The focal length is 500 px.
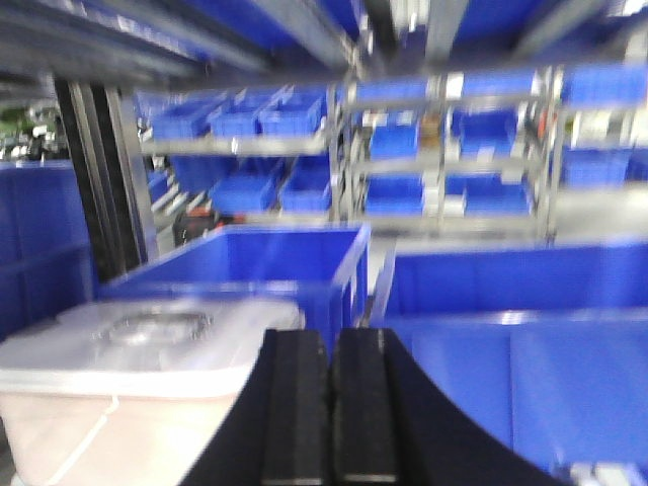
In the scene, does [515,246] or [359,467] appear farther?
[515,246]

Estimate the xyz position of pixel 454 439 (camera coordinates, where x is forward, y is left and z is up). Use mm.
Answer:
(77, -20, -33)

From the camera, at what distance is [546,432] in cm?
50.8

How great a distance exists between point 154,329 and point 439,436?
0.52 metres

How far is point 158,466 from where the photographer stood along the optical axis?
0.43m

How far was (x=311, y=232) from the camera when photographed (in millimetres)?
1058

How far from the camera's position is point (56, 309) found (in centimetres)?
86.8

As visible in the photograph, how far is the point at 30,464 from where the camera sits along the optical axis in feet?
1.58

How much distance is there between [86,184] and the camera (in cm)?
87.6

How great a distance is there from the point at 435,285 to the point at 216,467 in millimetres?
839

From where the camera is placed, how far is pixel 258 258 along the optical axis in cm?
109.1

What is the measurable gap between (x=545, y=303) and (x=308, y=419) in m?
0.88

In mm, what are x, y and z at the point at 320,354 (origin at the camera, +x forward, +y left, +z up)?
(105, 1, -27)

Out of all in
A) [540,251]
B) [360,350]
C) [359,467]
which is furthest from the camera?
[540,251]

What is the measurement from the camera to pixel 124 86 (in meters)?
0.84

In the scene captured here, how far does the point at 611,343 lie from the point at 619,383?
39 mm

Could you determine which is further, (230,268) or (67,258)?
(230,268)

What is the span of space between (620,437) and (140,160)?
0.82 metres

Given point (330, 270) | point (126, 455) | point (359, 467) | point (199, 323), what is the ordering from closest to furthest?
point (359, 467) < point (126, 455) < point (199, 323) < point (330, 270)

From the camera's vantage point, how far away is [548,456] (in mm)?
515

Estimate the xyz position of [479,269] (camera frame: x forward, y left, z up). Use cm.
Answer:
(87.1, -27.1, -7.7)

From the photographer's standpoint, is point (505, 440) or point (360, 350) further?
point (505, 440)

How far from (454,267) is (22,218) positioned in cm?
74.6
